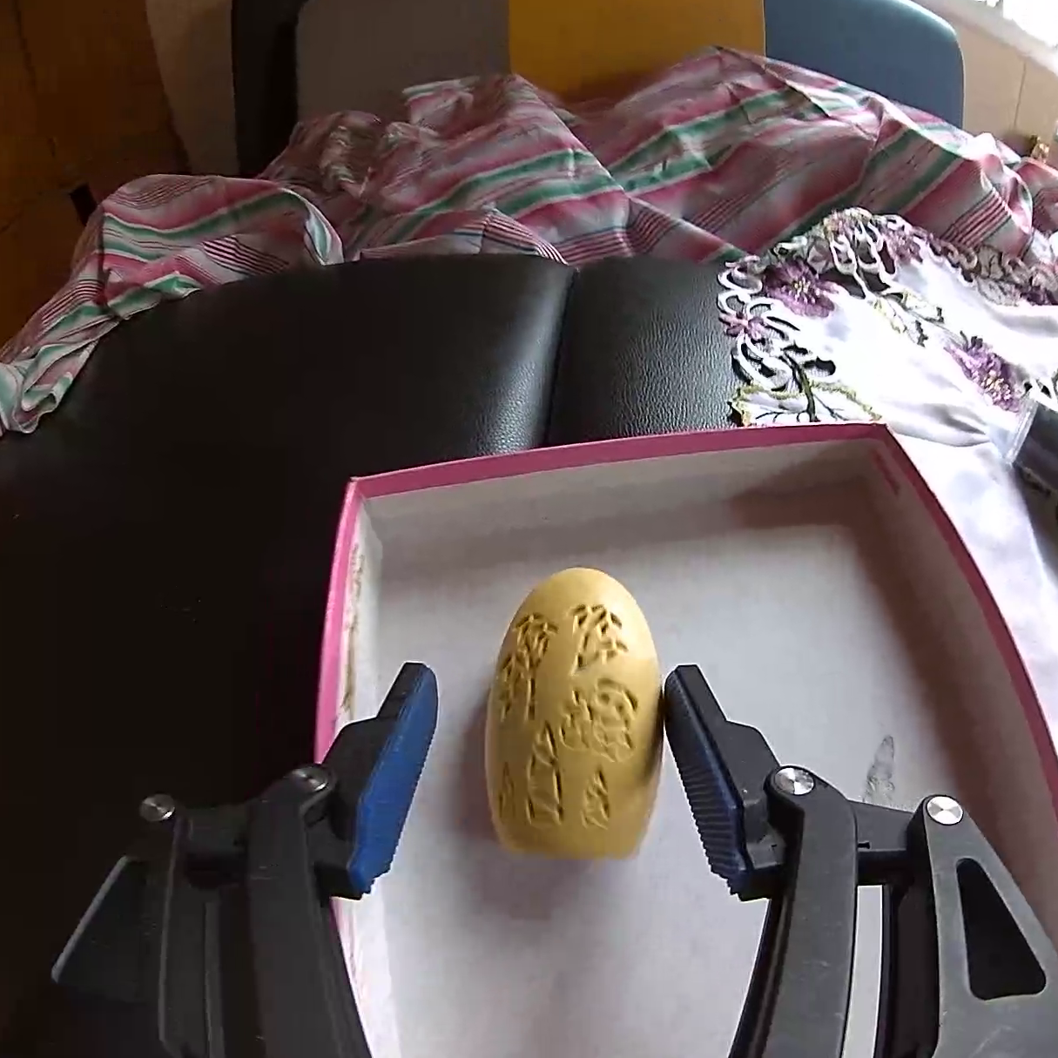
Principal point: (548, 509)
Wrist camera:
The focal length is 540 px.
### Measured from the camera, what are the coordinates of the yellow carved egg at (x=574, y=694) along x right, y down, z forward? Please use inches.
[0.2, 1.3, 4.2]

